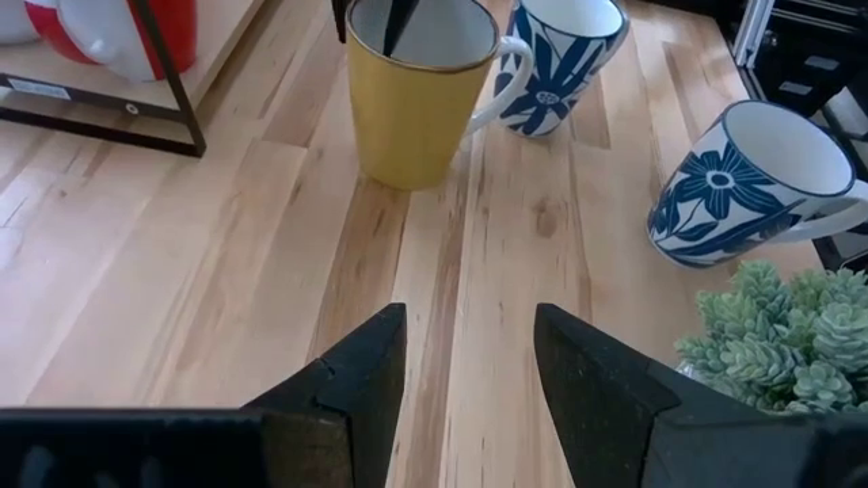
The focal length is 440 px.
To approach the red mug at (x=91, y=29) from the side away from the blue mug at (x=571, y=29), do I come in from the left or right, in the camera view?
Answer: left
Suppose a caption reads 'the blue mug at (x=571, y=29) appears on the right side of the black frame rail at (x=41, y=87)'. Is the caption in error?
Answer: no
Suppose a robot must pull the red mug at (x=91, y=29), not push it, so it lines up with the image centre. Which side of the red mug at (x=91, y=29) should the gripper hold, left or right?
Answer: right
